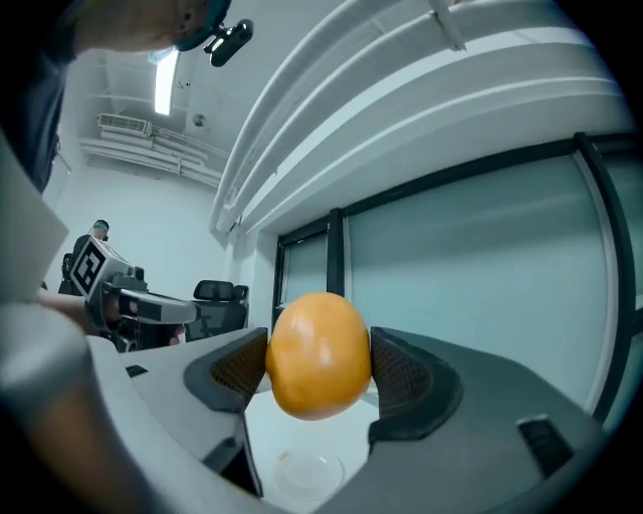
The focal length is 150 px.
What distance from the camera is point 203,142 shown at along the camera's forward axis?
1.73 metres

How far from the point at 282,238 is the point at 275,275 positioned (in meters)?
0.46

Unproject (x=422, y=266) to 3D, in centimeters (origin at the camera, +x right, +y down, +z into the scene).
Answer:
(55.6, 6.7, 74.2)

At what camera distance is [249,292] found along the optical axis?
64.15 inches

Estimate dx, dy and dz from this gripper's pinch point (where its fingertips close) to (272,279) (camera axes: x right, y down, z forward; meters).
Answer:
(-0.568, 0.248, 1.637)

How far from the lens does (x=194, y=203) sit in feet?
6.68

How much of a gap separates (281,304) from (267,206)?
3.691 feet

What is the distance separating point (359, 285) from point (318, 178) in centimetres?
81.4

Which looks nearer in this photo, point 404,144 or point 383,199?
point 404,144

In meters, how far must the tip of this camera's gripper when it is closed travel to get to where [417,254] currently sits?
0.87

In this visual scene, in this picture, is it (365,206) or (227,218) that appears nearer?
(365,206)

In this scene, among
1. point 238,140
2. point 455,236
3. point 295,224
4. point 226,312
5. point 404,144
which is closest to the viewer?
point 404,144

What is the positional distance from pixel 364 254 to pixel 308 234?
24.20 inches

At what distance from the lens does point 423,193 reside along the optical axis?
784 millimetres

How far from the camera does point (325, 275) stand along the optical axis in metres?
1.27

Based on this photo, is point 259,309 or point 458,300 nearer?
point 458,300

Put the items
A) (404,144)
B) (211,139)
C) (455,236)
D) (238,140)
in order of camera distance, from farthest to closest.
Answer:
(211,139), (238,140), (455,236), (404,144)

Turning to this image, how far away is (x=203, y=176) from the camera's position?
186.8cm

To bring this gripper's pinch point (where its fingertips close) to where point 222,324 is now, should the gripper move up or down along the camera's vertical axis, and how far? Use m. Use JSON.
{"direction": "down", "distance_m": 0.520}

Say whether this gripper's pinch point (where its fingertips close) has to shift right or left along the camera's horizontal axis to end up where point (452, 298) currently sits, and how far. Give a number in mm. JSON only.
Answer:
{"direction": "right", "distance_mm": 658}

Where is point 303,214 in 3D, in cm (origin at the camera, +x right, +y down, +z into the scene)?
(-15.3, -35.5, 131.5)

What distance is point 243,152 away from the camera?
0.83 meters

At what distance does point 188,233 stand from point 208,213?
483 mm

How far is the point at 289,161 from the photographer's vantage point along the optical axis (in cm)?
105.1

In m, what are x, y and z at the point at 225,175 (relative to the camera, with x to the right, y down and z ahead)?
(-0.787, -0.653, 1.046)

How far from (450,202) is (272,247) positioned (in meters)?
1.75

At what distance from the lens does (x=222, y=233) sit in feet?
7.71
